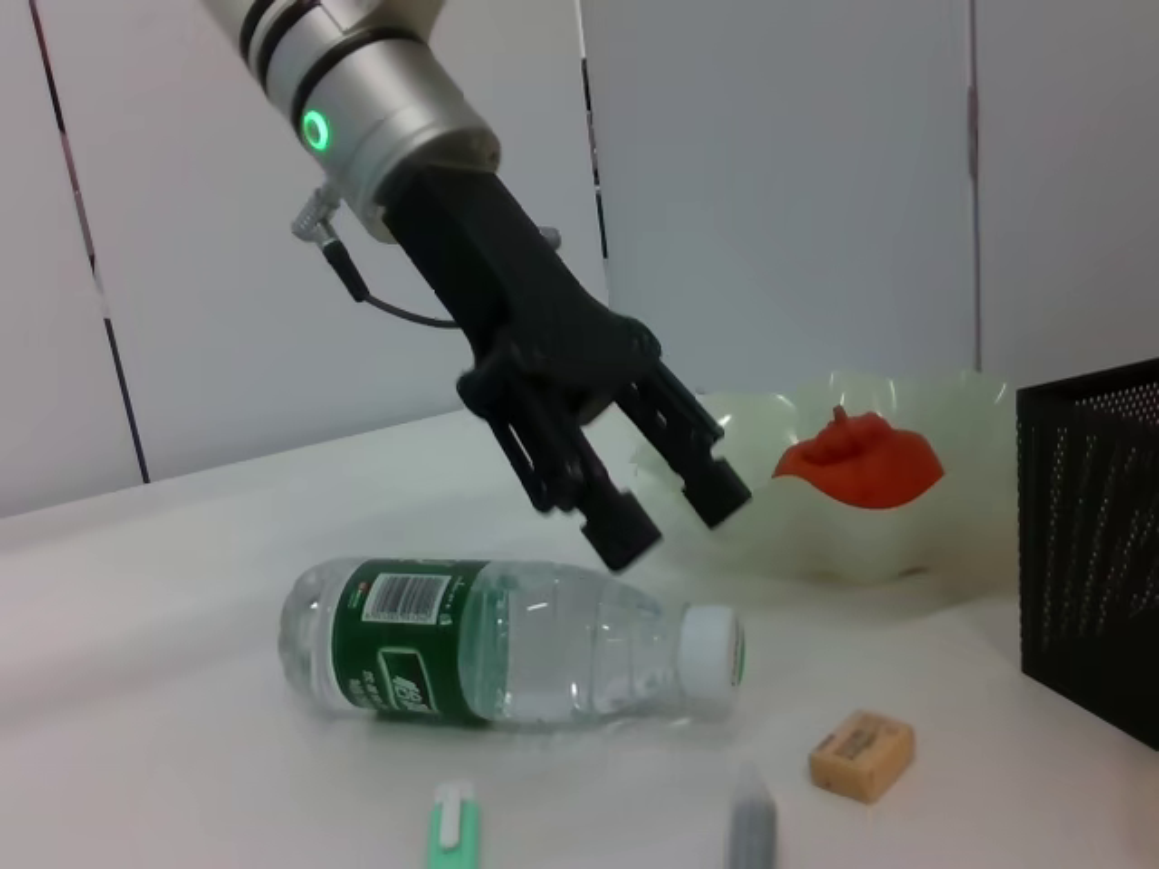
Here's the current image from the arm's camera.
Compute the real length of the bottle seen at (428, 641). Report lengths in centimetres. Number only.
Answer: 18.3
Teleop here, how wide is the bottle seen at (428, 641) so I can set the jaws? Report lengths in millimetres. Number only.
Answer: 58
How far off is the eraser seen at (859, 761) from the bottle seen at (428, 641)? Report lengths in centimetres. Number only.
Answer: 15.5
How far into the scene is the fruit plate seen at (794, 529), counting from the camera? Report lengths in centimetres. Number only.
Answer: 48.4
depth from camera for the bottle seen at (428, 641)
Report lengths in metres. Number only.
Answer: 0.399
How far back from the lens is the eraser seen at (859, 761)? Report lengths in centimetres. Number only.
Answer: 34.9
